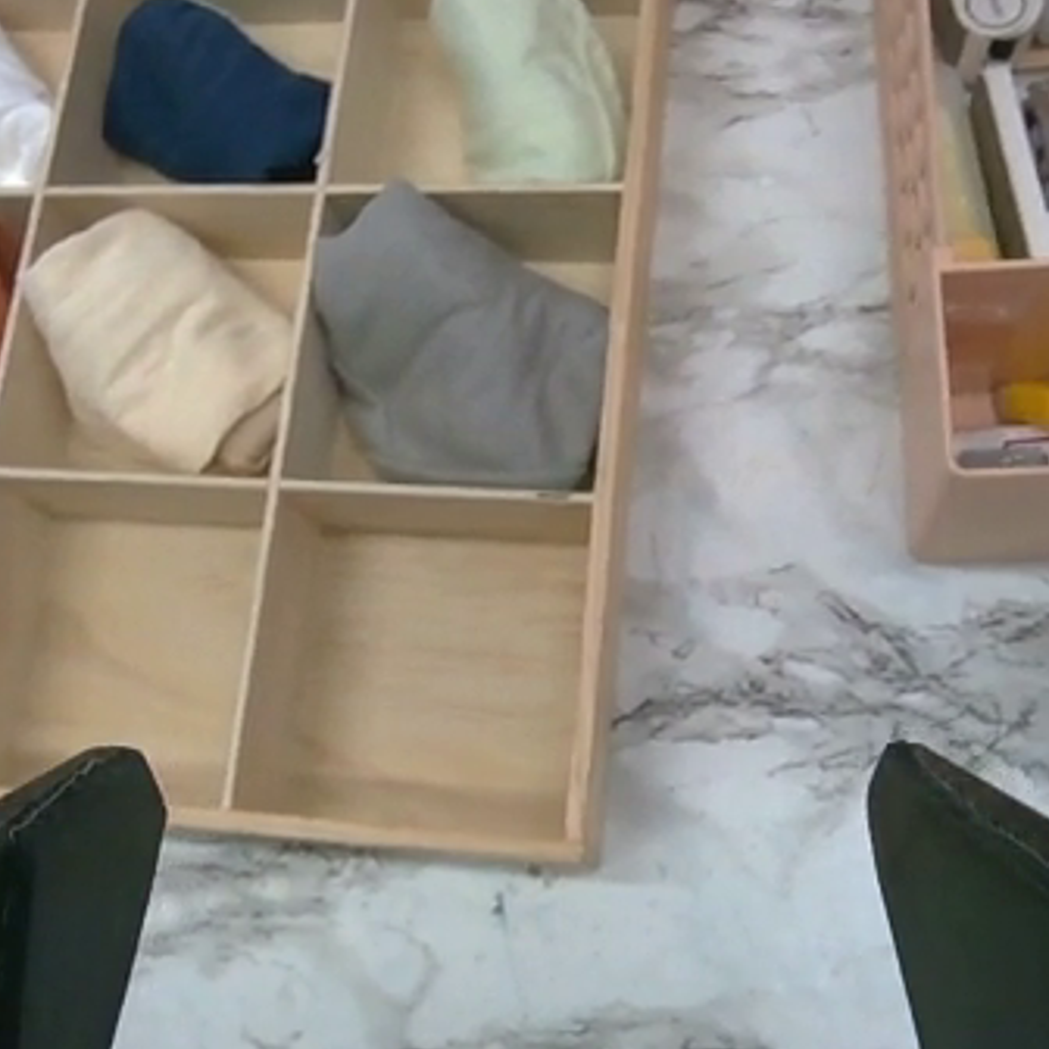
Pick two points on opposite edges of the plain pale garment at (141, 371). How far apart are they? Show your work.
Actual span: about 7.7 cm
Edges: (92, 430), (230, 268)
Apparent span = sqrt((230 - 92)^2 + (430 - 268)^2) = 213 px
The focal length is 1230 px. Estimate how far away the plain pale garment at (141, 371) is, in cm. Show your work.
Depth = focal length * actual span / apparent span = 1230 * 7.7 / 213 = 44.5 cm
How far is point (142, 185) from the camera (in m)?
0.478
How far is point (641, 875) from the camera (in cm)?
40.5
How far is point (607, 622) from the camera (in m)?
0.388
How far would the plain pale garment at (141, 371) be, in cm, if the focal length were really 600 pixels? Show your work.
Depth = focal length * actual span / apparent span = 600 * 7.7 / 213 = 21.7 cm
